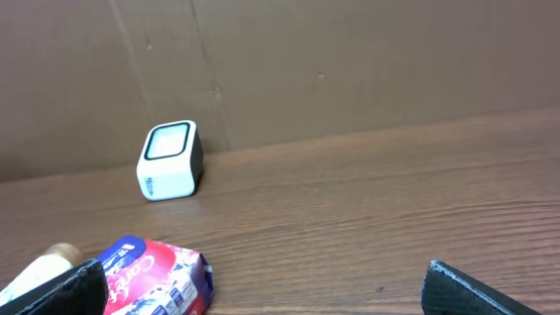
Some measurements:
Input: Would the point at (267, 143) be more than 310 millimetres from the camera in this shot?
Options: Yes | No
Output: Yes
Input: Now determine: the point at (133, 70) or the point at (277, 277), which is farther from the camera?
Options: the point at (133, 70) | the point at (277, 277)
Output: the point at (133, 70)
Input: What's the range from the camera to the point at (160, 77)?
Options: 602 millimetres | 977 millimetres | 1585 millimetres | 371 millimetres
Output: 602 millimetres
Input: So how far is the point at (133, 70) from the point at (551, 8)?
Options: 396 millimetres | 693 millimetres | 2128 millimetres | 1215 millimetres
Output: 693 millimetres
